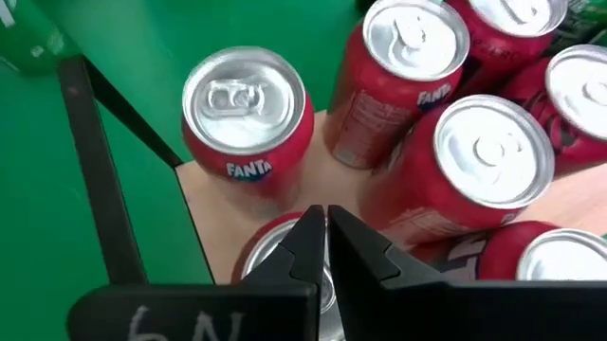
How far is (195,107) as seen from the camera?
13.4cm

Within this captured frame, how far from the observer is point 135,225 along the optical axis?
0.901 ft

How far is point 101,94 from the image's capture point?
0.484 ft

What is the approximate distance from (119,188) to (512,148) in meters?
0.164

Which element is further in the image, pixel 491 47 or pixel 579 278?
pixel 491 47

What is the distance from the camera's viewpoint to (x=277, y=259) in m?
0.067

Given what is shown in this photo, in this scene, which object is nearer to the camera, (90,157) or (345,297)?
(345,297)

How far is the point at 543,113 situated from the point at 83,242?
1.128 feet

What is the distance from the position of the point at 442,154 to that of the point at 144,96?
0.296m

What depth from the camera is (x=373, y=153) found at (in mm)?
218

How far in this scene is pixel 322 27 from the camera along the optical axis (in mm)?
359

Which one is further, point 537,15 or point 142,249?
point 142,249

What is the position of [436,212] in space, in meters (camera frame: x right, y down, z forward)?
(0.063, 0.021, 0.144)

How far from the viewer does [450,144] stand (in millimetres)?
138

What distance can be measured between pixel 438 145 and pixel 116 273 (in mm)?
135

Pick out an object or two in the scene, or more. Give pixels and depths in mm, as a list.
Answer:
- red Fanta can [246, 107]: 136 mm

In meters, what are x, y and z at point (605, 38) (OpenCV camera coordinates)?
(0.181, -0.077, 0.183)

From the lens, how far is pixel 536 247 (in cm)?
12.6
